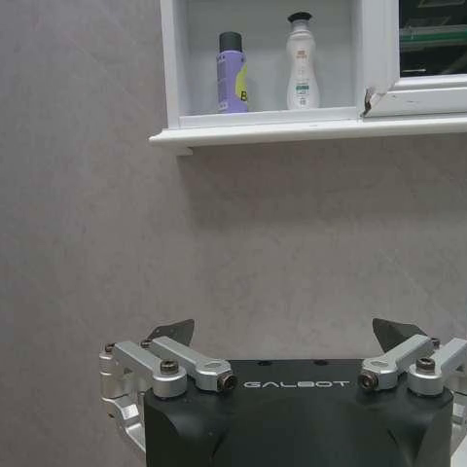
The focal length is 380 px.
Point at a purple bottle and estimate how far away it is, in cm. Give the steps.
Pixel: (231, 58)
Opposite edges: (230, 32), (233, 112)
Size in pixels = √((233 - 230)² + (112 - 32)²) = 80 px
Real size ≈ 11.8 cm
Distance from the camera = focal length · real size / size in pixels = 380 · 11.8 / 80 = 56.0 cm
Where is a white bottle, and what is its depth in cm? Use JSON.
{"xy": [303, 92], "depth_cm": 56.5}
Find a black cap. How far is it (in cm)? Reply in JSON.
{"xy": [229, 39], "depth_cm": 55.6}
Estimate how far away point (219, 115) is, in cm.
53.7
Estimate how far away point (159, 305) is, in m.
0.686
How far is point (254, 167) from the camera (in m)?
0.644
